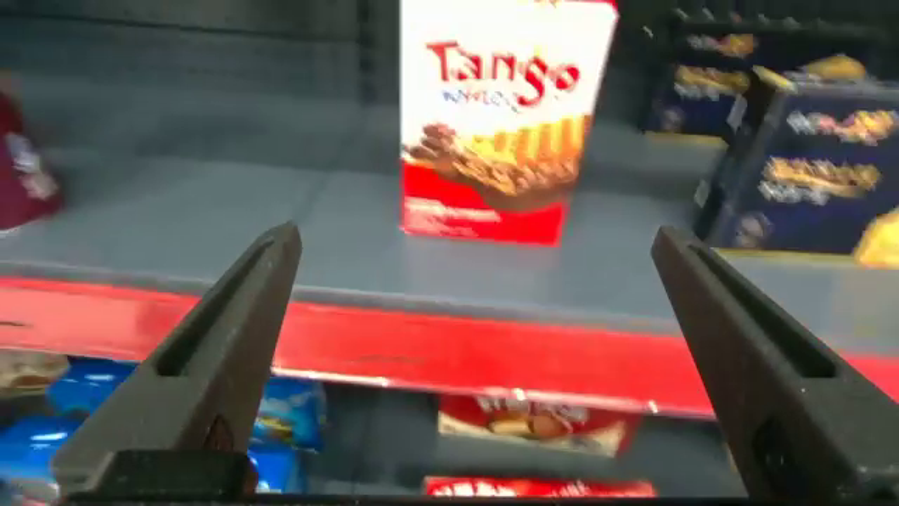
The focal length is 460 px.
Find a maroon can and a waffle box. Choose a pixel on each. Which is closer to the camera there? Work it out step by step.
Maroon can: at (30, 189), depth ≈ 27.9 cm
Waffle box: at (503, 56), depth ≈ 24.2 cm
Comparison: 24.2 < 27.9
Answer: waffle box
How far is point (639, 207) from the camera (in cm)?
35.9
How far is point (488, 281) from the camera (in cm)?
27.7
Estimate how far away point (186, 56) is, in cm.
46.4
